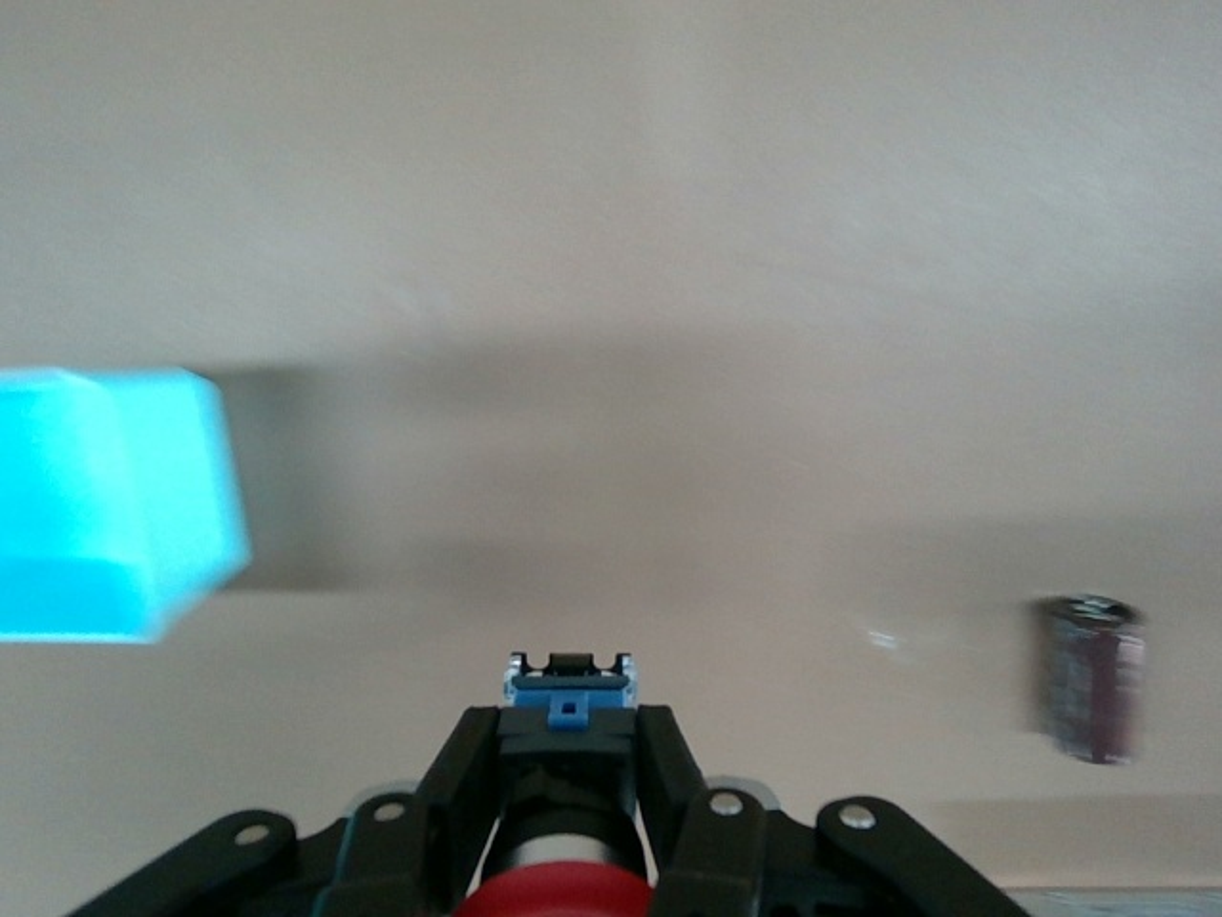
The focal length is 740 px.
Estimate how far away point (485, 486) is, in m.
0.334
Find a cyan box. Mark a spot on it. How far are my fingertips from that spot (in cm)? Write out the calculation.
Where the fingertips would meet: at (570, 746), depth ≈ 16.4 cm
Cyan box: at (100, 549), depth ≈ 37.5 cm
Ahead = object depth - fingertip depth = 37.5 - 16.4 = 21.1 cm
Right of the fingertips ≈ -25.4 cm
Down from the fingertips ≈ -2.0 cm
Distance = sqrt(ahead^2 + right^2 + down^2) = sqrt(21.1^2 + (-25.4)^2 + (-2.0)^2) = 33.1 cm
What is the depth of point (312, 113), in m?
0.306
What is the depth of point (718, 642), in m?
0.335
